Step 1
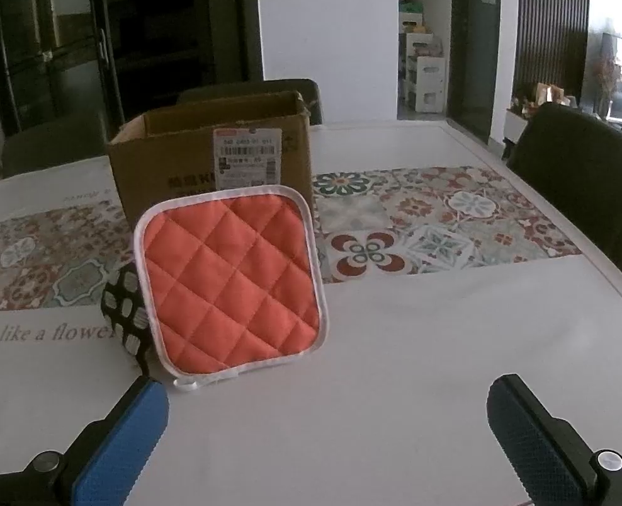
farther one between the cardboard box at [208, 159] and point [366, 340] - the cardboard box at [208, 159]
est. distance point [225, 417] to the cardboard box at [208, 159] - 27.1 cm
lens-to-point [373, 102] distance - 167.2 cm
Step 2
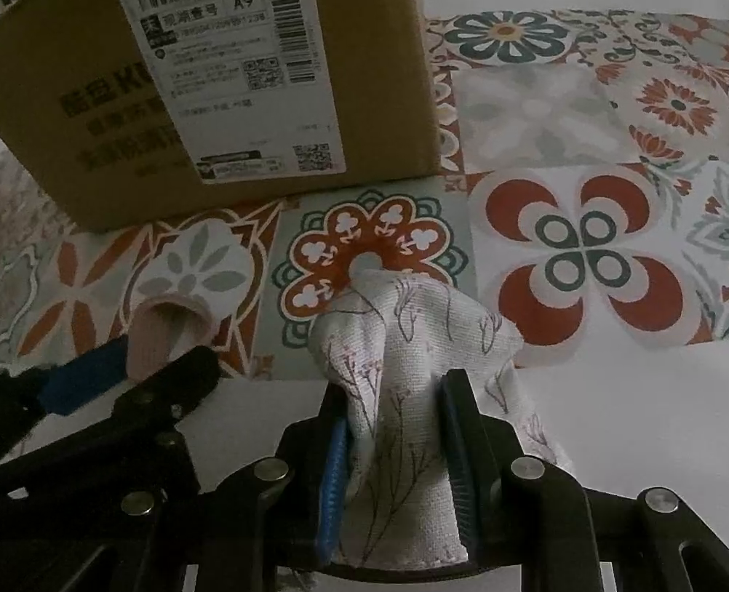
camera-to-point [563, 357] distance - 14.9 cm
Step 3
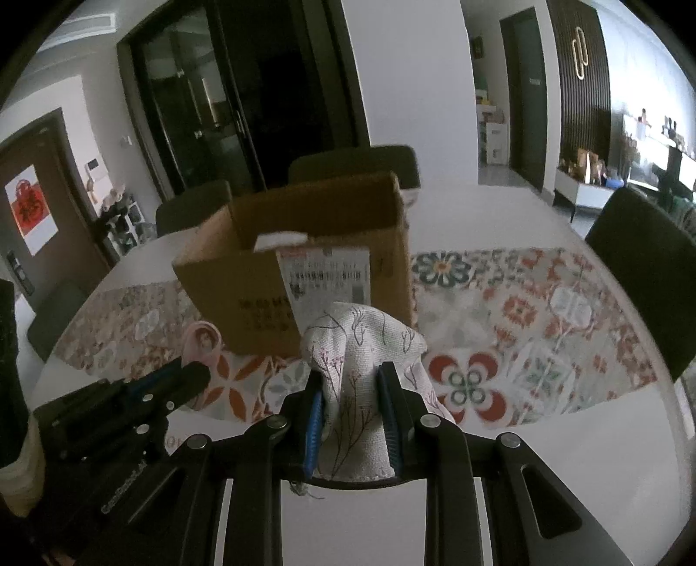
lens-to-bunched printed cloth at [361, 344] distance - 11.3 cm
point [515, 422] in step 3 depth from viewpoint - 20.3 cm
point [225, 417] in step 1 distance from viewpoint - 28.0 cm
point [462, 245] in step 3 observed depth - 42.1 cm
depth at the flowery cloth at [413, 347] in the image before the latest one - 11.2 cm
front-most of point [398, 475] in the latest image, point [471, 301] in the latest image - point [398, 475] in the latest image
